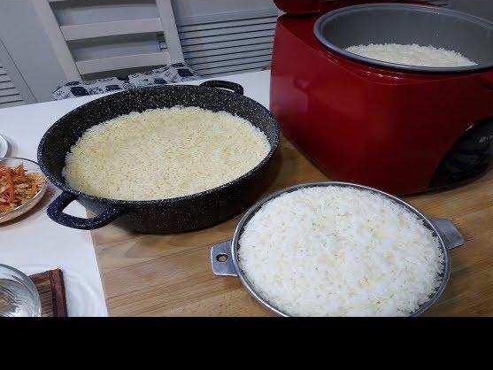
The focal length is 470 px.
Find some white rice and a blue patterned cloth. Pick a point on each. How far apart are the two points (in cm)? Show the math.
White rice: pixel (164, 154), depth ~ 69.4 cm
Blue patterned cloth: pixel (126, 82), depth ~ 130.1 cm
Gap across the image ~ 32.7 cm
Depth gap = 130.1 - 69.4 = 60.7 cm
Straight-line distance = sqrt(gap across the image**2 + depth gap**2) = sqrt(32.7**2 + 60.7**2) = 68.9 cm
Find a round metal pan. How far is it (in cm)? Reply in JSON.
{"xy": [230, 247], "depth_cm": 55.2}
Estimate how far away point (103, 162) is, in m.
0.674
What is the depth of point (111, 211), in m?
0.538
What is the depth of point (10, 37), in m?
1.502
